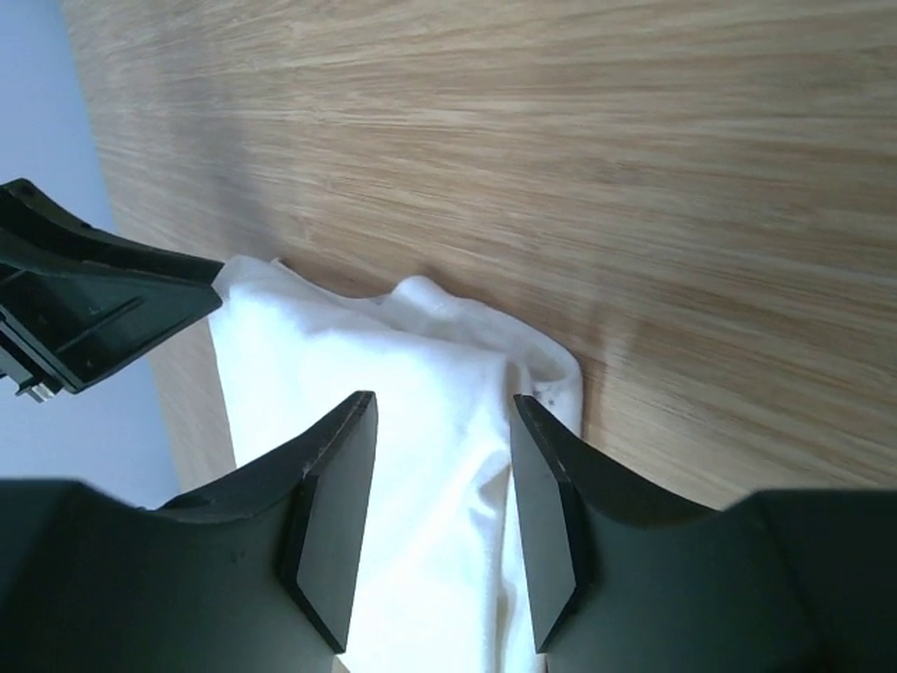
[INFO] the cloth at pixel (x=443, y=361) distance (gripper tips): 2.3 centimetres.
